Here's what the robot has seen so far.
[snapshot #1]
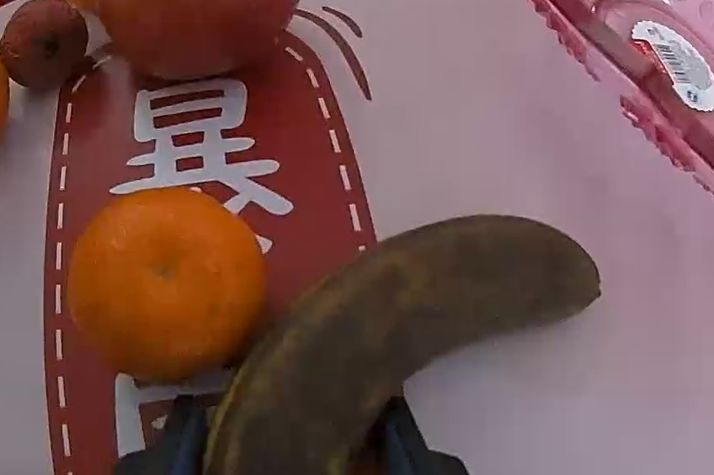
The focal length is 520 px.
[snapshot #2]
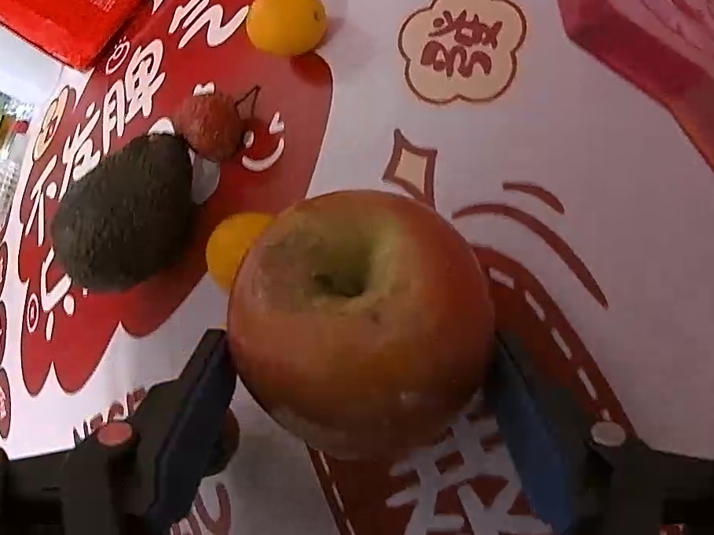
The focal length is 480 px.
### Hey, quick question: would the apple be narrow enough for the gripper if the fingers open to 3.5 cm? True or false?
false

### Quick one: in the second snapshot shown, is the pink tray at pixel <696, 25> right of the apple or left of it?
right

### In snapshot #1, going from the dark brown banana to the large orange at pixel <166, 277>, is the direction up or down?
up

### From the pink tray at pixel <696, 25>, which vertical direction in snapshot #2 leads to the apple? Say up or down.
down

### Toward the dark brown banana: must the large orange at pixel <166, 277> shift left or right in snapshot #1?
right

